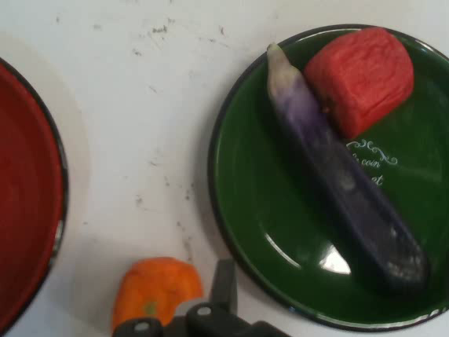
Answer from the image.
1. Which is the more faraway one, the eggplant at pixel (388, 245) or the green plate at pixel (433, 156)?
Looks like the green plate.
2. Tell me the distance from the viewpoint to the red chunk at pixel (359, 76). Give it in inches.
Maybe 13 inches.
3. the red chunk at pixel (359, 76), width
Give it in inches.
3 inches
